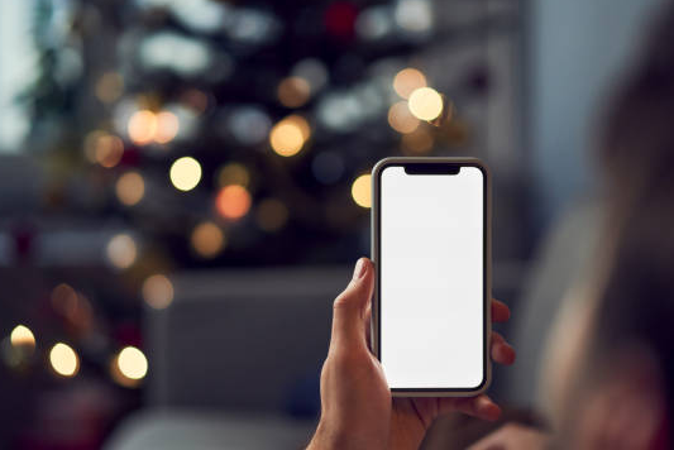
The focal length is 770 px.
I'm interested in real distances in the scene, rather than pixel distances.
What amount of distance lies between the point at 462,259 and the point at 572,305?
3.8 inches

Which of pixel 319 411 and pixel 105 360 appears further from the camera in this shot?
pixel 105 360

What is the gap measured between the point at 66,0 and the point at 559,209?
154 cm

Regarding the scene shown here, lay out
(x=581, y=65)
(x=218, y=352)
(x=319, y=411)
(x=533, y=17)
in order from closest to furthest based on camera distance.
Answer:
(x=319, y=411)
(x=218, y=352)
(x=581, y=65)
(x=533, y=17)

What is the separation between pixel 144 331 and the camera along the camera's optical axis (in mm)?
1939

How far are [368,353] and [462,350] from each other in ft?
0.16

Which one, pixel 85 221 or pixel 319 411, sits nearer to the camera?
pixel 319 411

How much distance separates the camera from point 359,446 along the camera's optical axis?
36 cm

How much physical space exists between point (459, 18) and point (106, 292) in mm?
1268

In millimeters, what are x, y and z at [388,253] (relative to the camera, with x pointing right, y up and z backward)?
(26, -14, -390)

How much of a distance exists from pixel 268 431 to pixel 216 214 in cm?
82

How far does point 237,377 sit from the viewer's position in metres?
1.17

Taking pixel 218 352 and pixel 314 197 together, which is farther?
pixel 314 197

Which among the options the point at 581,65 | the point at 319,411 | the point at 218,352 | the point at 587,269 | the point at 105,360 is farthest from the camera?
the point at 581,65

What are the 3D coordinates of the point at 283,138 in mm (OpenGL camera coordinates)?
(-88, 144, -1278)

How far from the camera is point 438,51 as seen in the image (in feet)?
7.03

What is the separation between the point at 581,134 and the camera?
172 centimetres

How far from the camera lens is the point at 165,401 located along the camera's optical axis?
49.7 inches

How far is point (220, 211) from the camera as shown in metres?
1.46

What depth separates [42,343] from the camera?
0.94m

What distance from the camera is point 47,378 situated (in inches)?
74.0

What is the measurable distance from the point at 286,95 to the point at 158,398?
2.20 ft

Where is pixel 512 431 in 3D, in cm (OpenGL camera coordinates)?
(9, -11, -40)
